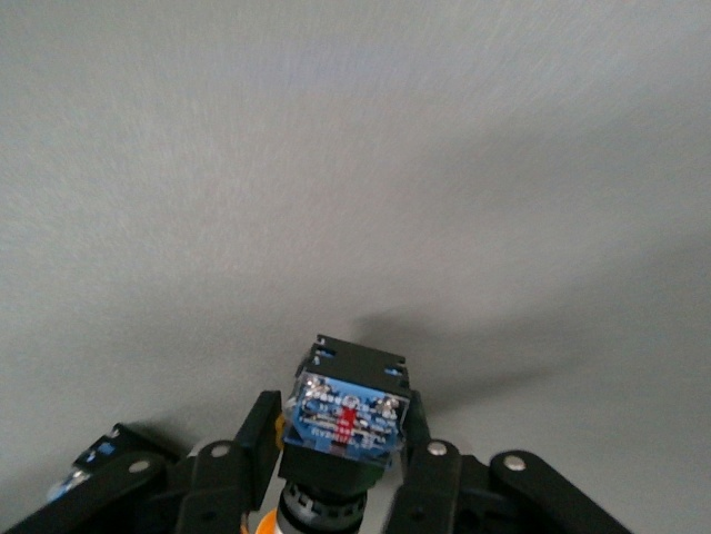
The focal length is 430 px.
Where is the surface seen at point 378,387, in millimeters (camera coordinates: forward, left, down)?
(131, -6, 36)

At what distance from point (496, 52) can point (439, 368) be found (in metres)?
0.12

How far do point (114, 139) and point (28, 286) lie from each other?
0.07 m

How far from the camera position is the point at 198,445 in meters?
0.19

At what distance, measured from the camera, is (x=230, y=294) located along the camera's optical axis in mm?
174

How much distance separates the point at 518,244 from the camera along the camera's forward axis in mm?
165

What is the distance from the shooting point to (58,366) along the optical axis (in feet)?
0.61

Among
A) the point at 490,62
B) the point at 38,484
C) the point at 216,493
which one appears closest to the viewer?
the point at 216,493

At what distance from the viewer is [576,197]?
160 millimetres

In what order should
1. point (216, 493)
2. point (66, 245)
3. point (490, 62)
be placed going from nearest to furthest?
point (216, 493) → point (490, 62) → point (66, 245)

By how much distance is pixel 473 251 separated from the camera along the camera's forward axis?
0.17 metres

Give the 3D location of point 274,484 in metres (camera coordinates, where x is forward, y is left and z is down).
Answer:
(0.194, 0.038, 0.098)

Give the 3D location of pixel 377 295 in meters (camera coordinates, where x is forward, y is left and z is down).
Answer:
(0.172, -0.007, 0.011)

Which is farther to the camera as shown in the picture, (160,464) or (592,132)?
(592,132)

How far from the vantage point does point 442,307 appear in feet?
0.56

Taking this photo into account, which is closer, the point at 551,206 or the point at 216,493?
the point at 216,493

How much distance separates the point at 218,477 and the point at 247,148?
4.40 inches

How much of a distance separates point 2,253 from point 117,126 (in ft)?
0.24

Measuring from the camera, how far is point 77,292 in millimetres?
177

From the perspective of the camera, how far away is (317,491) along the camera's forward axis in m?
0.14

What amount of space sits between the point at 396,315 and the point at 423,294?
0.01 meters

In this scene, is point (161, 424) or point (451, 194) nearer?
point (451, 194)

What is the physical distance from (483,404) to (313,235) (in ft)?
0.33
